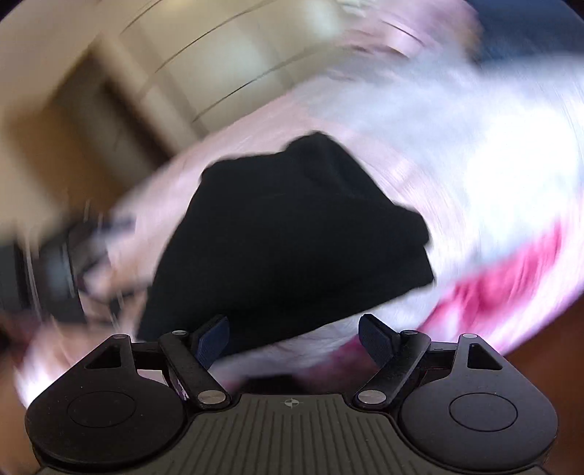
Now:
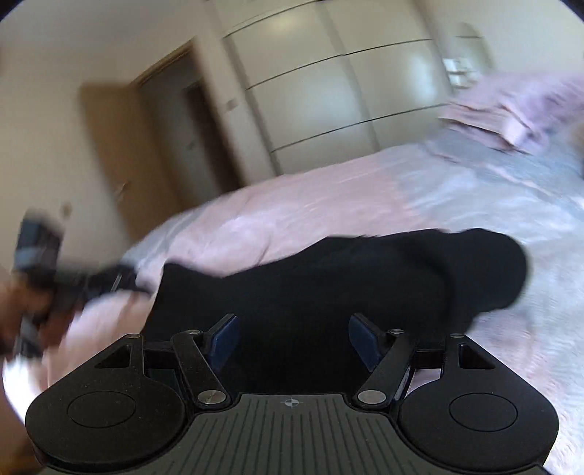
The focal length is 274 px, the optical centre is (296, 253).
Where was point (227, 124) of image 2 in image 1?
[147, 106]
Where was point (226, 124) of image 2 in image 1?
[146, 106]
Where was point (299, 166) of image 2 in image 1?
[223, 124]
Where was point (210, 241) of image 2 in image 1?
[161, 203]
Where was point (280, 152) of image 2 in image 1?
[203, 117]
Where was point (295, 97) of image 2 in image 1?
[205, 63]
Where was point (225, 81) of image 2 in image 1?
[136, 67]
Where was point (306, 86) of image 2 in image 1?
[213, 50]
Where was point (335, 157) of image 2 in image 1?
[255, 107]
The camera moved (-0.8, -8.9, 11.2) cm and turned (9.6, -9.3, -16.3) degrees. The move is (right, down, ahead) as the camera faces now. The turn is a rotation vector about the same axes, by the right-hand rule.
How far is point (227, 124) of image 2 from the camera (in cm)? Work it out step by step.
Match in image 1: (147, 106)
Lens distortion: too large to triangulate
Depth ≈ 213.5 cm
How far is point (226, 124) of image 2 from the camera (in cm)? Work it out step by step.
Match in image 1: (146, 106)
Lens distortion: too large to triangulate
Depth ≈ 213.5 cm
